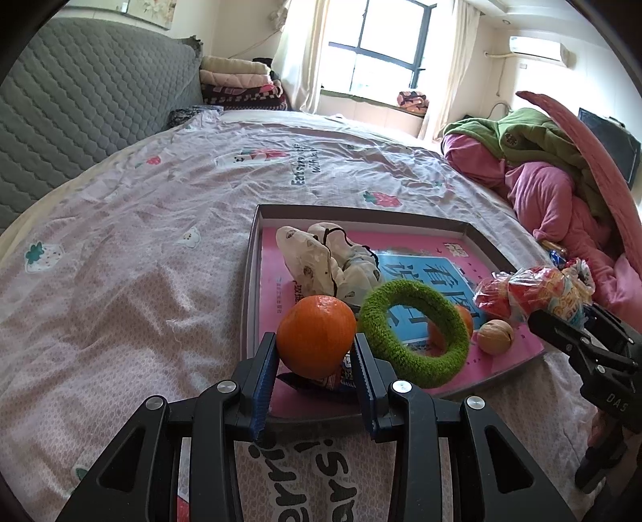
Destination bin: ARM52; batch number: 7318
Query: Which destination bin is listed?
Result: ARM52
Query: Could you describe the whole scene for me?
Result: A shallow tray with a pink base sits on a bed with a printed sheet, holding orange fruit, a fuzzy green ring, a walnut and some patterned fabric. Black gripper jaws reach in from the bottom, and another black gripper is at the right holding or touching a shiny wrapped package. Behind are a grey quilted headboard, folded bedding, a bright window and a wall-mounted air conditioner.
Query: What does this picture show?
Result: It shows black robotic grippers working over a tray of small items, including orange fruit and a green ring, on a bed in a bright bedroom.
Query: Let me know whether point <425, 127> is farther from the camera than 400 centimetres.
Result: Nope.
